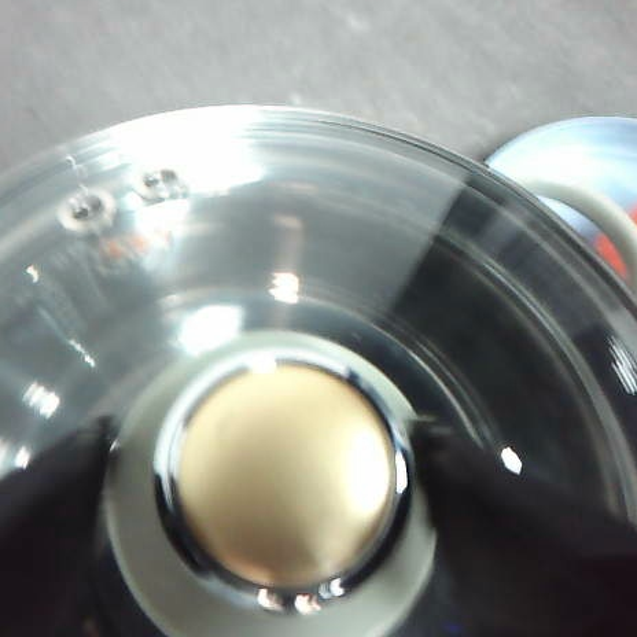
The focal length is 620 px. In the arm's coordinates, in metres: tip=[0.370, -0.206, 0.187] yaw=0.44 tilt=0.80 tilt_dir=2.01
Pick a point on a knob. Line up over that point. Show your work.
Knob: at (287, 477)
Where the gripper would land: (262, 434)
Error right in the picture ≈ 0.004 m
Error up in the picture ≈ -0.013 m
Picture right, in the arm's axes = (cos(yaw), sin(yaw)) = (cos(0.44), sin(0.44)) = (0.905, 0.426)
Picture up, in the arm's axes = (-sin(yaw), cos(yaw)) = (-0.426, 0.905)
Move = error right × picture right + error up × picture up = 0.004 × (0.905, 0.426) + (-0.013) × (-0.426, 0.905) = (0.009, -0.010) m
Goal = tip + move = (0.370, -0.206) + (0.009, -0.010) = (0.379, -0.216) m
Distance to move = √(0.009² + (-0.010)²) = 0.013 m
Lined up already (within 0.02 m)? 0.013 < 0.02, so yes
